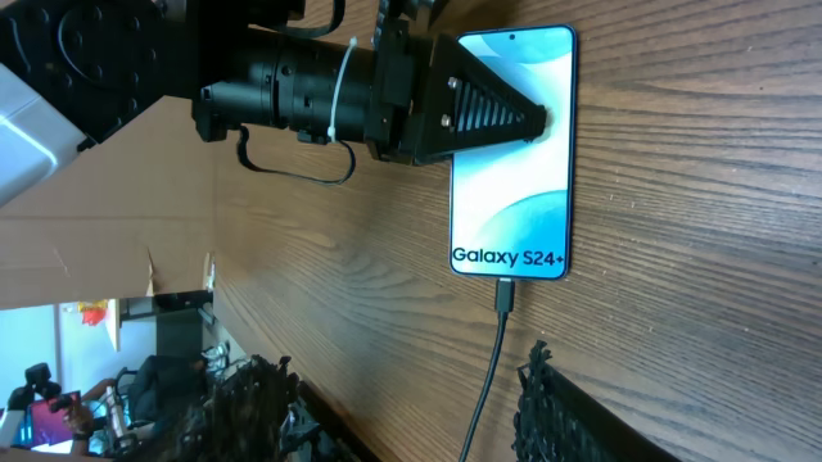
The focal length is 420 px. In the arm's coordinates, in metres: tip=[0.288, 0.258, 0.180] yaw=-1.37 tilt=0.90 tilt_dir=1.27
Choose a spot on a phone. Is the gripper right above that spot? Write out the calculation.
Phone: pixel (511, 177)
Where the gripper would land: (671, 286)
Gap right in the image ≈ -0.091 m
Gap up in the image ≈ 0.062 m
Image right, in the arm's axes = (cos(yaw), sin(yaw)) = (cos(-1.37), sin(-1.37)) = (0.199, -0.980)
Image up, in the arm's axes = (-sin(yaw), cos(yaw)) = (0.980, 0.199)
Move = gap right × image right + gap up × image up = -0.091 × (0.199, -0.980) + 0.062 × (0.980, 0.199) = (0.043, 0.102) m
Goal = tip + move = (0.288, 0.258) + (0.043, 0.102) = (0.331, 0.360) m
Length of the move = √(0.043² + 0.102²) = 0.111 m
Lined up (within 0.02 m)? 0.111 ≥ 0.02, so no
